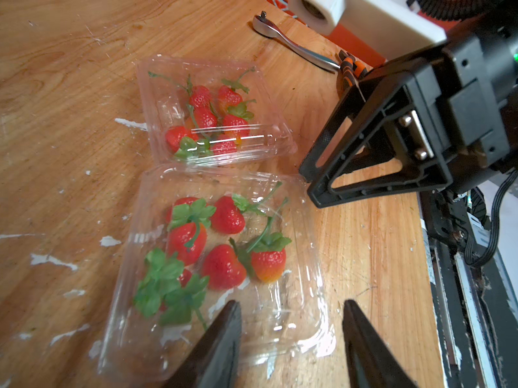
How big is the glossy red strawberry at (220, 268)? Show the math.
Real span ≈ 2.5 cm
Edges: (210, 251), (232, 287)
Span in pixels = √((232 − 210)² + (287 − 251)²) = 42 px
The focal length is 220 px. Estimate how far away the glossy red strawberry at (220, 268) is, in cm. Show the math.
Distance = focal length × real span ÷ span in pixels = 220 × 2.5 ÷ 42 = 13.1 cm
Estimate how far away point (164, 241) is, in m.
0.137
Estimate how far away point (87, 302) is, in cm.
11.1
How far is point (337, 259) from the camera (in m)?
0.182
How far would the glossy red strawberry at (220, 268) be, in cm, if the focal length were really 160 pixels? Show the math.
Distance = focal length × real span ÷ span in pixels = 160 × 2.5 ÷ 42 = 9.5 cm
